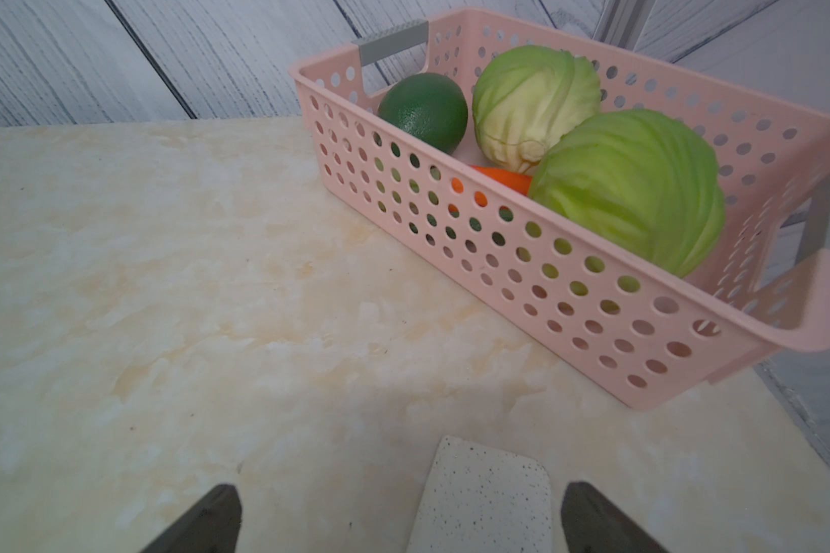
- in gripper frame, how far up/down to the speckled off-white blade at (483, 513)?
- Down by 59 mm.
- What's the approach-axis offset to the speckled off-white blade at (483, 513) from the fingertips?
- 27 mm.
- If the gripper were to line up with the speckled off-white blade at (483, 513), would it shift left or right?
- Right.
